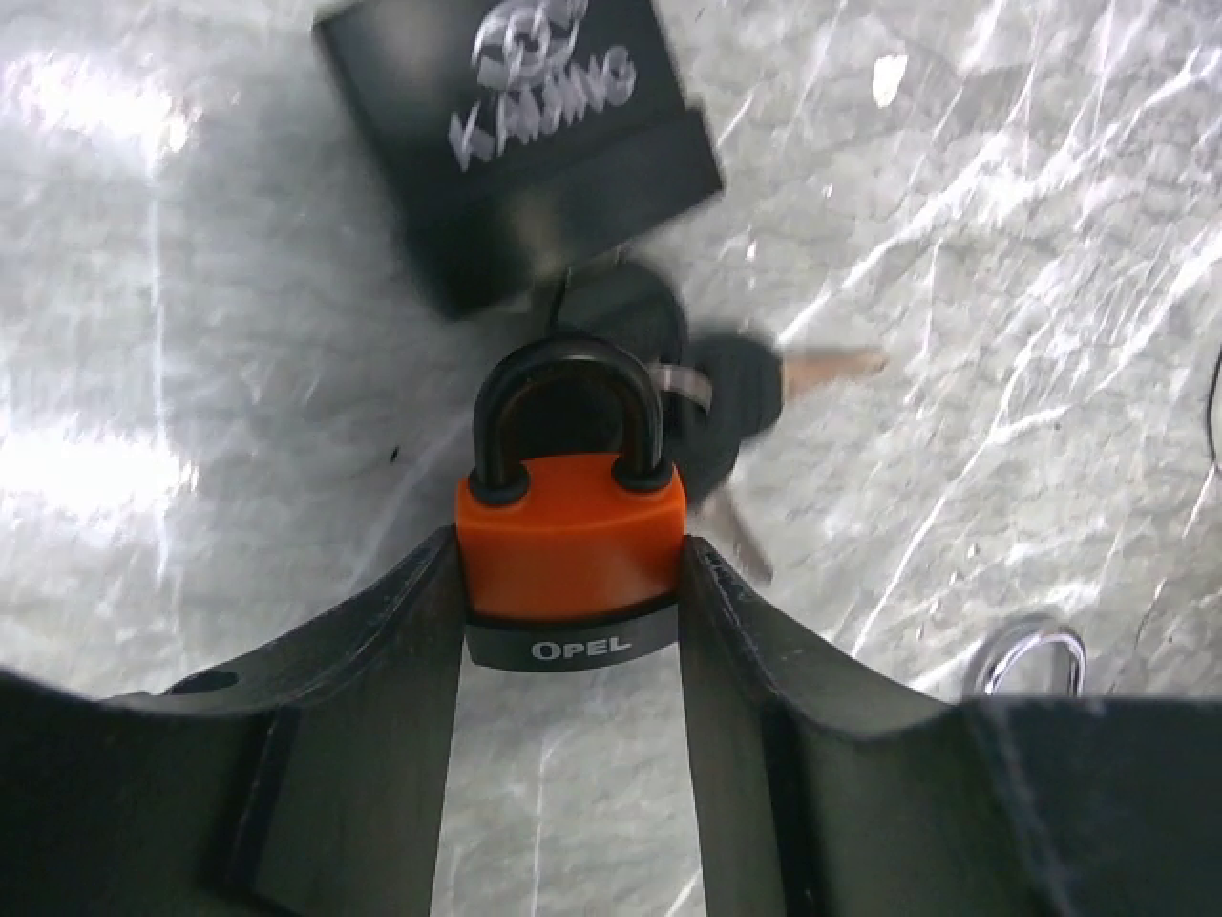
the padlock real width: 1.6 inches
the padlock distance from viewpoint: 5.2 inches
